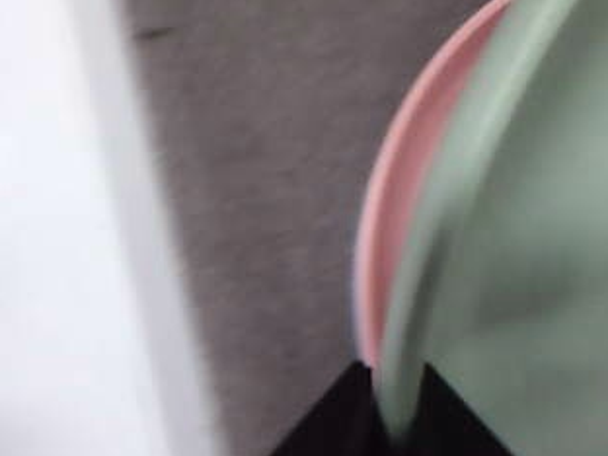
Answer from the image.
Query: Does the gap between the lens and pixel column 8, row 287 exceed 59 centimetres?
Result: no
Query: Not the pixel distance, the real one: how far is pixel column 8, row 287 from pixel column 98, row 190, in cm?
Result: roughly 3.6 centimetres
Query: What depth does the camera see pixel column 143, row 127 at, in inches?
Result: roughly 10.2 inches
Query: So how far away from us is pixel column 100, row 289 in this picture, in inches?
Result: roughly 10.1 inches
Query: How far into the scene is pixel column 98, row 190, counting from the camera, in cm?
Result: roughly 25.8 centimetres
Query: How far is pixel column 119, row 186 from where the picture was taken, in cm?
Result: roughly 25.9 centimetres
